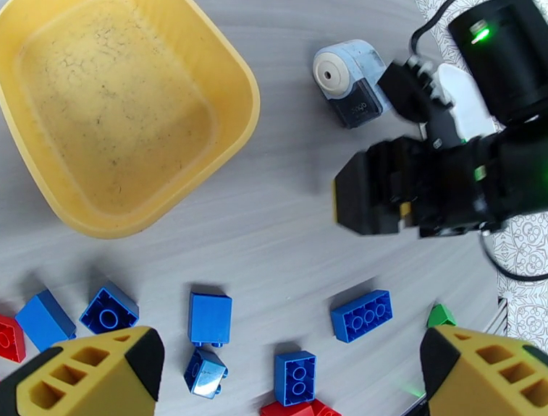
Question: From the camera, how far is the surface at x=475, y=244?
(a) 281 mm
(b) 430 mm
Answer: (b)

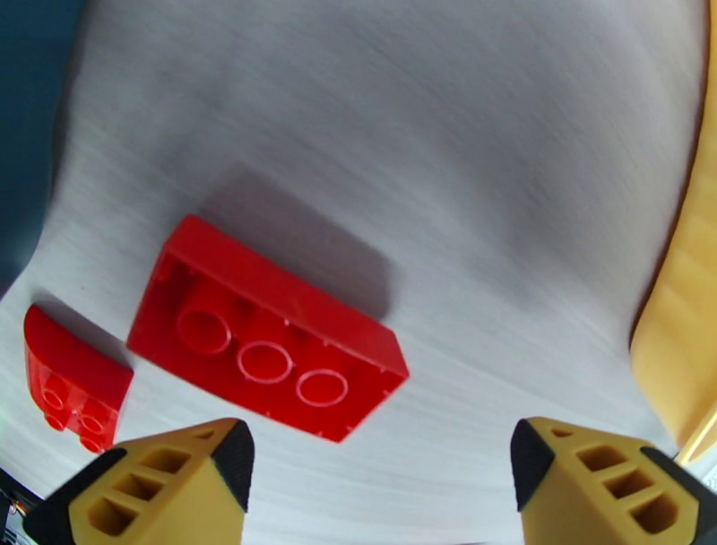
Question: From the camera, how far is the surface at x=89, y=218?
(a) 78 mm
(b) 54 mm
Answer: (a)

